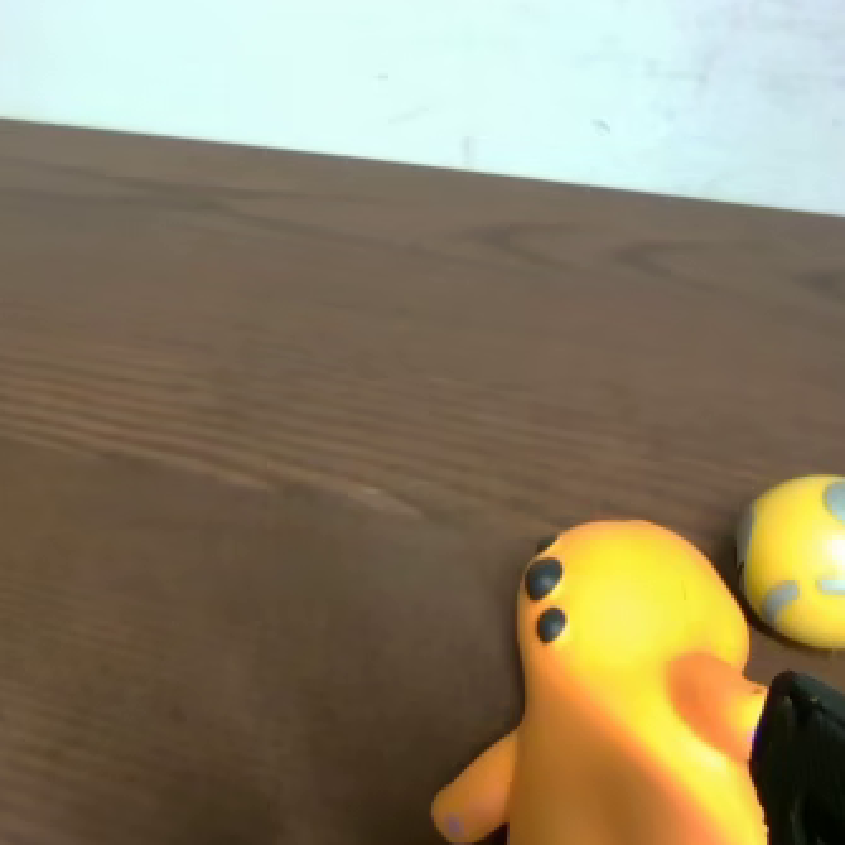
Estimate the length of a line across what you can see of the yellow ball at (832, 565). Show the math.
Physical size ~ 5.5 cm
Edges: (832, 477), (832, 646)
Size in the image = 646 - 477 = 169 px
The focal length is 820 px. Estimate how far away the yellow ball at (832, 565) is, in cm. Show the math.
Distance = focal length * physical size / size in the image = 820 * 5.5 / 169 = 26.7 cm
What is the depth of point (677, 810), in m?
0.178
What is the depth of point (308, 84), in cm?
58.4
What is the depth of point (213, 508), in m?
0.329
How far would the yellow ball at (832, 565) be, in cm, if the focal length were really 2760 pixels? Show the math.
Distance = focal length * physical size / size in the image = 2760 * 5.5 / 169 = 89.8 cm
